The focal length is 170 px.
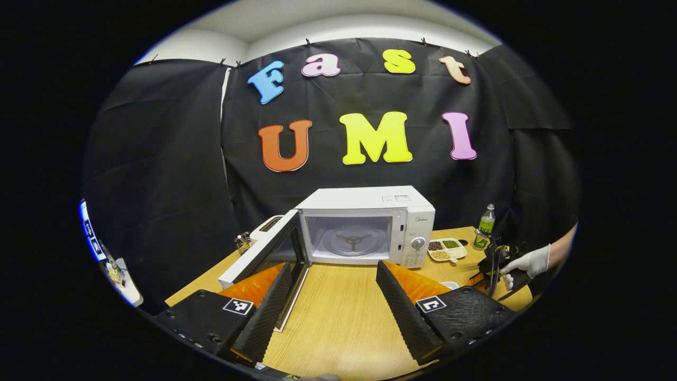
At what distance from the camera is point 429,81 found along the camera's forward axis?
23.97 inches

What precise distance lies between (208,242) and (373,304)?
2.912ft

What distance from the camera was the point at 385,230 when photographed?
22.78 inches

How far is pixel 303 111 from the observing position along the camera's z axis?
0.757 m

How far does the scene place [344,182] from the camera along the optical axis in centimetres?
80.6

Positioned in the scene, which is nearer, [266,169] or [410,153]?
[410,153]

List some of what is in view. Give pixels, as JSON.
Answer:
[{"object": "green bottle", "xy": [484, 227]}, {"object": "microwave", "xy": [370, 225]}]

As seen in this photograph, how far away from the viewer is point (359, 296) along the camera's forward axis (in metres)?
0.373

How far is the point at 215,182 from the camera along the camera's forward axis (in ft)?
2.516

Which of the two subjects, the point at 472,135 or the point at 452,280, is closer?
the point at 452,280

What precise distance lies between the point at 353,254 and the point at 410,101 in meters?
0.831

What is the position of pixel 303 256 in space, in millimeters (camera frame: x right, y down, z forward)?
(-107, 233, 502)

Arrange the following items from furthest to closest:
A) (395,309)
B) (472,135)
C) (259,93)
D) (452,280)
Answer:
(259,93) → (472,135) → (452,280) → (395,309)

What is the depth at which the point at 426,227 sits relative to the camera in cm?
39.3

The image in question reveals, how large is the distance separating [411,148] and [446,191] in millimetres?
302

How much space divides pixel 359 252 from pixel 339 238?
0.111 metres

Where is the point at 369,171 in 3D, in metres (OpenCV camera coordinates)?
(0.155, -0.116, 0.784)

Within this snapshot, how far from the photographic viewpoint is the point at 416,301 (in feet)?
0.234
